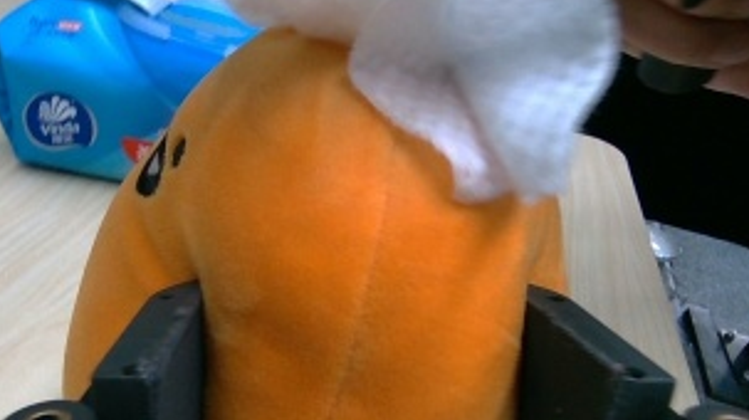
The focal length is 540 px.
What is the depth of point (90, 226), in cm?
25.3
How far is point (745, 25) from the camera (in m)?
0.156
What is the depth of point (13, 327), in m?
0.203
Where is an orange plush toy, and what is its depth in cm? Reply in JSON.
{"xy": [290, 203], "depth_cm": 7.6}
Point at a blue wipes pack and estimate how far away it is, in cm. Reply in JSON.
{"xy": [105, 58], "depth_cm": 24.3}
